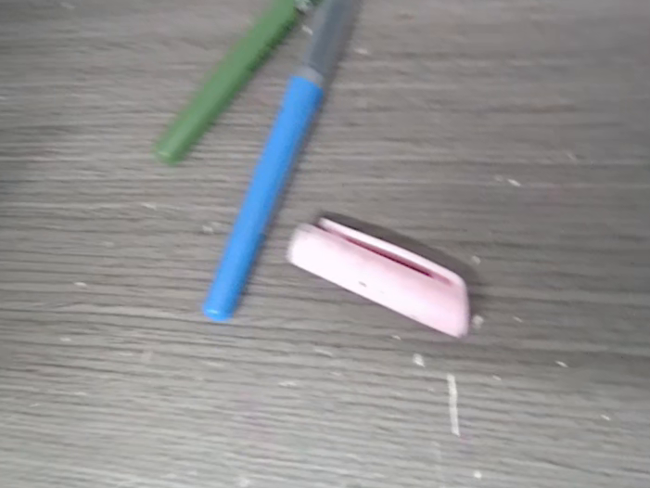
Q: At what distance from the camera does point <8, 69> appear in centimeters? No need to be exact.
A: 25 cm
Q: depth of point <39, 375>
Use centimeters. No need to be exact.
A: 23 cm
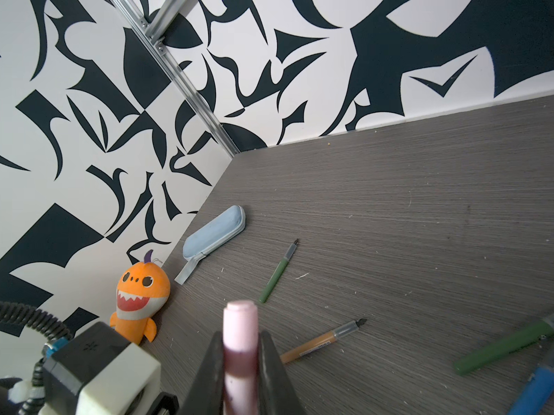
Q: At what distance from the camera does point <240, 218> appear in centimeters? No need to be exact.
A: 51 cm
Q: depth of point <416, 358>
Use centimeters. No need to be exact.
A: 26 cm
